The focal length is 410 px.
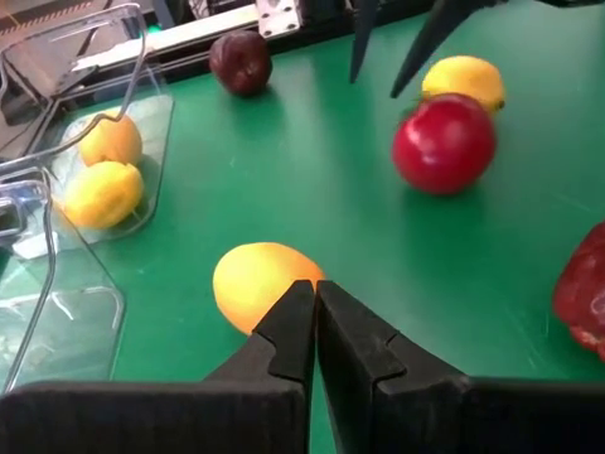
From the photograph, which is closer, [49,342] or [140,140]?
[49,342]

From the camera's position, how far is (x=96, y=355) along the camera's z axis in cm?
28.0

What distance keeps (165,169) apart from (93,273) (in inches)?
4.97

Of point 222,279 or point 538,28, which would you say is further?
point 538,28

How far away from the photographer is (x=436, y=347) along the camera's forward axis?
9.30 inches

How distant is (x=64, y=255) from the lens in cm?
35.4

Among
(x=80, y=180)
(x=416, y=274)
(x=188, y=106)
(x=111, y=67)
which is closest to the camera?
(x=416, y=274)

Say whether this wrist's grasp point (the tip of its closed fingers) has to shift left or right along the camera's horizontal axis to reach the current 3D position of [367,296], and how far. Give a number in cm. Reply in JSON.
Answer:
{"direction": "right", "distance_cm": 3.8}

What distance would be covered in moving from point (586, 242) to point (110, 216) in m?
0.334

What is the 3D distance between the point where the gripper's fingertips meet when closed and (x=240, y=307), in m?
0.127

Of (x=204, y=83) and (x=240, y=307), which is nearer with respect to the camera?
(x=240, y=307)

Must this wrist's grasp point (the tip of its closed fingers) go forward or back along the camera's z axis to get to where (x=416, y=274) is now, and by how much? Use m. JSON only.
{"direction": "forward", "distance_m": 0.160}

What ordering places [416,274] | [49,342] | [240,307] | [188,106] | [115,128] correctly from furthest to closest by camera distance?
[188,106], [115,128], [49,342], [416,274], [240,307]

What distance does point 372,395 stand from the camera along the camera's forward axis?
6.1 cm

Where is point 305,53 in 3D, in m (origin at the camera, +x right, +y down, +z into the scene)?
(0.003, -0.208, 0.491)

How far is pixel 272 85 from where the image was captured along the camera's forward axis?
0.461m

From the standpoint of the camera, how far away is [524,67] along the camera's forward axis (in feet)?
1.250

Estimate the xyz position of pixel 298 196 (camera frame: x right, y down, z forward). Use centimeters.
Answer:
(-0.4, -2.5, 33.9)

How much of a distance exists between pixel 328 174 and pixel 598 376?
22.2 cm

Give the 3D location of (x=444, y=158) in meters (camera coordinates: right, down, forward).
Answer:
(0.090, -0.044, 0.265)

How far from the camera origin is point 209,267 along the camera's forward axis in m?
0.310

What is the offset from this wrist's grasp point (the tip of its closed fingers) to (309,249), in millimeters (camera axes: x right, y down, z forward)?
(1, -4, 192)

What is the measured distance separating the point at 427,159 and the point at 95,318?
26.6 centimetres

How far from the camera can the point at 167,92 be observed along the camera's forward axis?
506 mm

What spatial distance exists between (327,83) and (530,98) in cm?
19.1

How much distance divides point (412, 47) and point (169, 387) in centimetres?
25.4

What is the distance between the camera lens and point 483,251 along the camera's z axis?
0.270 m
